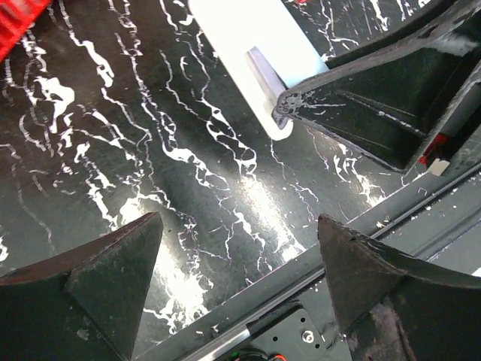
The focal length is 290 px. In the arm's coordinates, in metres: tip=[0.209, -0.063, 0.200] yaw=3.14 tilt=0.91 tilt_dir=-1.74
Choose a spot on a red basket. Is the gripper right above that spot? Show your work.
Red basket: at (19, 14)
Spot straight below the gripper: (205, 203)
Error right in the image ≈ -0.175 m
Error up in the image ≈ 0.174 m
Image right, in the arm's axes = (cos(yaw), sin(yaw)) = (cos(3.14), sin(3.14)) = (-1.000, 0.002)
Image up, in the arm's axes = (-sin(yaw), cos(yaw)) = (-0.002, -1.000)
Move = error right * image right + error up * image up = -0.175 * (-1.000, 0.002) + 0.174 * (-0.002, -1.000) = (0.175, -0.174) m
New position = tip + move = (0.209, -0.063) + (0.175, -0.174) = (0.384, -0.237) m
Distance to move = sqrt(0.175^2 + (-0.174)^2) = 0.247 m
Lined up (within 0.02 m)? 0.247 >= 0.02, so no
